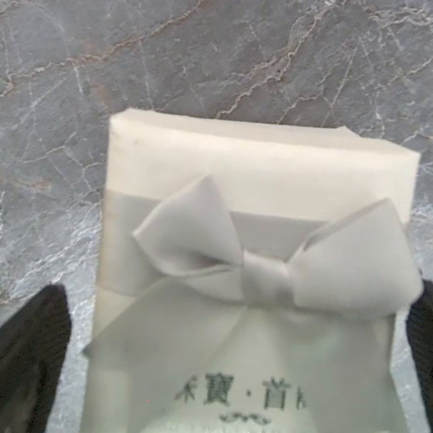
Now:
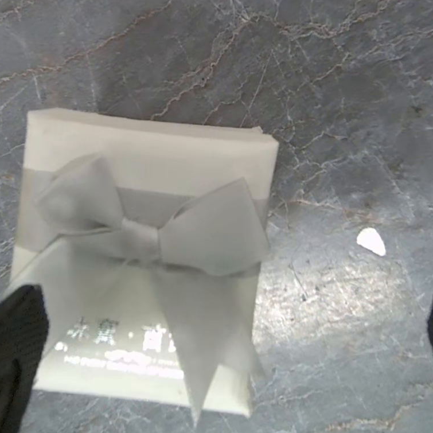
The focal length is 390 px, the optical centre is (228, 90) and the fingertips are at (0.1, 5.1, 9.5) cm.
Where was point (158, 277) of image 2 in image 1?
[284, 322]
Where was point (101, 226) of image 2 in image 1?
[218, 263]
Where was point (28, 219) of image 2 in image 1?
[118, 254]
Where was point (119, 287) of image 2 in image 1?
[236, 335]
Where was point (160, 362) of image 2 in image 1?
[287, 423]
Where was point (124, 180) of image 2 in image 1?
[240, 204]
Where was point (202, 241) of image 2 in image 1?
[345, 278]
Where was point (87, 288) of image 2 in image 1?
[196, 339]
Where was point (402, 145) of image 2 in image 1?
out of view
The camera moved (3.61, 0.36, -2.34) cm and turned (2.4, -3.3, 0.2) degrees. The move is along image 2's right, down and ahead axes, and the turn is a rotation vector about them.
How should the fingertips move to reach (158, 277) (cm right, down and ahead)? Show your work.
Same point in image 1: (284, 322)
Lens distortion: small
Corrected for the turn = (284, 322) rotated by (-2.4, 3.3, -0.2) degrees = (310, 347)
Parallax in x = 310 - 158 = 152 px
Pixels from centre = 310 - 228 = 82 px
Depth = (focal length * move right - pixels from centre * move ahead) / parallax = (390 * 3.61 - 82 * (-2.34)) / 152 = (1407.9 - (-191.88)) / 152 = 1599.78 / 152 = 10.5 cm
Right of the camera: about -1.9 cm
Down from the camera: about 4.7 cm
Offset = (right, down, depth) - fingertips = (-1.9, 4.7, 10.5) - (0.1, 5.1, 9.5) = (-2.0, -0.4, 1.0) cm
If I closed now, would that point be between the fingertips? maybe
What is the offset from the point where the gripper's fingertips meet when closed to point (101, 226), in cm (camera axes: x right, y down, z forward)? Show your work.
Same point in image 1: (218, 263)
Lens distortion: small
Corrected for the turn = (218, 263) rotated by (-2.4, 3.3, -0.2) degrees = (241, 283)
Parallax in x = 241 - 101 = 140 px
Pixels from centre = 241 - 228 = 13 px
Depth = (focal length * move right - pixels from centre * move ahead) / parallax = (390 * 3.61 - 13 * (-2.34)) / 140 = (1407.9 - (-30.42)) / 140 = 1438.32 / 140 = 10.3 cm
Right of the camera: about -3.4 cm
Down from the camera: about 3.4 cm
Offset = (right, down, depth) - fingertips = (-3.4, 3.4, 10.3) - (0.1, 5.1, 9.5) = (-3.5, -1.7, 0.8) cm
If I closed now, would that point be between the fingertips? maybe
